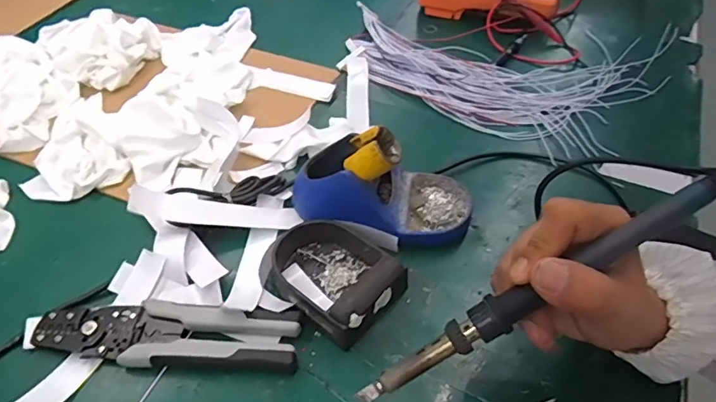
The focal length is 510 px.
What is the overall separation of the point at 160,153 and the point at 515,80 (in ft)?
1.31

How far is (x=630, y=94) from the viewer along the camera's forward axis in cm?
58.5

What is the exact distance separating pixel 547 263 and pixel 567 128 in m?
0.34

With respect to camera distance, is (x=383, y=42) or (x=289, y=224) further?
(x=383, y=42)

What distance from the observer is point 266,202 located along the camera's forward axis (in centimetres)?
47.6

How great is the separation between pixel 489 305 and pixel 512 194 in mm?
243

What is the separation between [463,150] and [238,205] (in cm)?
23.6

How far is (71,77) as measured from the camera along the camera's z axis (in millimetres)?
593

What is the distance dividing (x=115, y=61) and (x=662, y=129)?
61.9cm

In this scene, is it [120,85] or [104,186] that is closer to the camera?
[104,186]

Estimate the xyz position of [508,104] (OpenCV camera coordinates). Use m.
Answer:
(0.169, -0.109, 0.565)

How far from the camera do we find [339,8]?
0.72 metres

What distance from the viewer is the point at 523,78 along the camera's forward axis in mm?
592

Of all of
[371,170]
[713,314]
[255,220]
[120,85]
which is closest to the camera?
[713,314]

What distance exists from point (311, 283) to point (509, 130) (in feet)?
0.92

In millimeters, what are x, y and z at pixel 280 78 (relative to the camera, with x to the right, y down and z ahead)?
(-91, -145, 603)

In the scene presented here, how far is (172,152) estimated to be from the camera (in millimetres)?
505

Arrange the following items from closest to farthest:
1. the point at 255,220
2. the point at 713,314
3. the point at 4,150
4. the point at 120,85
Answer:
the point at 713,314 < the point at 255,220 < the point at 4,150 < the point at 120,85

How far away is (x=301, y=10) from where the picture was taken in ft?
2.39

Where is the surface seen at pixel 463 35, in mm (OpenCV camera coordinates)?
(137, -215, 653)

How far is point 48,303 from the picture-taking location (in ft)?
1.33

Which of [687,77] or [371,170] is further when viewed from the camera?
[687,77]

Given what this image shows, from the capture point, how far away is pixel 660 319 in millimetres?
302
